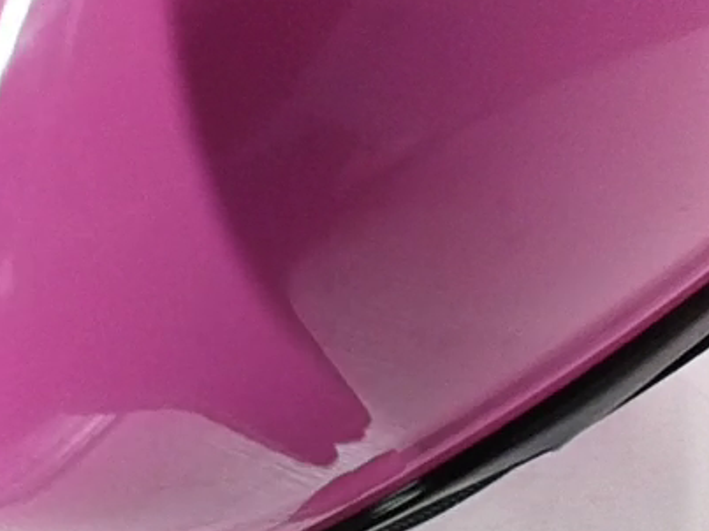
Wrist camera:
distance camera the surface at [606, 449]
From the look of it, the surface at [606, 449] is 21 centimeters from the camera.

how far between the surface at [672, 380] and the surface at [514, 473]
A straight line from the surface at [672, 380] to the surface at [514, 473] would be 7 centimeters long.

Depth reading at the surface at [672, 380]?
The distance from the camera to the surface at [672, 380] is 21 centimeters.

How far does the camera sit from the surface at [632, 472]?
Looking through the camera, the surface at [632, 472] is about 20 centimeters away.

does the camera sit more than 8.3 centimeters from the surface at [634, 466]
Yes

